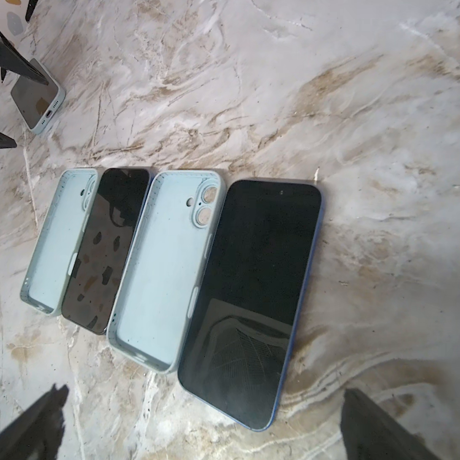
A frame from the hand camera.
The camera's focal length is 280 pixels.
<question>Is the black phone at (238,342)'s width under 4 cm?</question>
<answer>no</answer>
<question>So how far away from us is the black phone at (238,342) in this picture?</question>
<answer>18.5 cm</answer>
<question>Distance from the phone case at (156,296) to the black phone at (238,342)?</question>
<answer>8.0 cm</answer>
